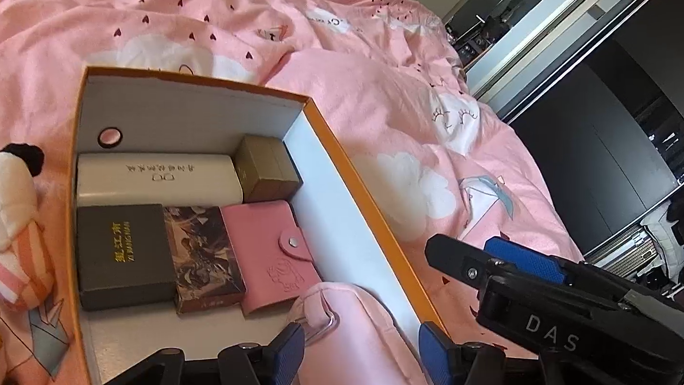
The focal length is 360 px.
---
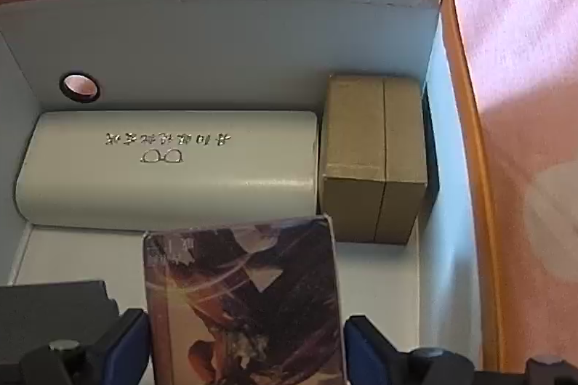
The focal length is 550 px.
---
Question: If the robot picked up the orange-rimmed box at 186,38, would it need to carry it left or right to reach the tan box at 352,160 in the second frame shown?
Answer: right

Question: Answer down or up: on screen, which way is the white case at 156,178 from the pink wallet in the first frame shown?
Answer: up

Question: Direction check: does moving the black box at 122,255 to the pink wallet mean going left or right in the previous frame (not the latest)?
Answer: right

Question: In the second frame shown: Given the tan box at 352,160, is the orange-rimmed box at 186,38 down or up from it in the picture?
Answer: up

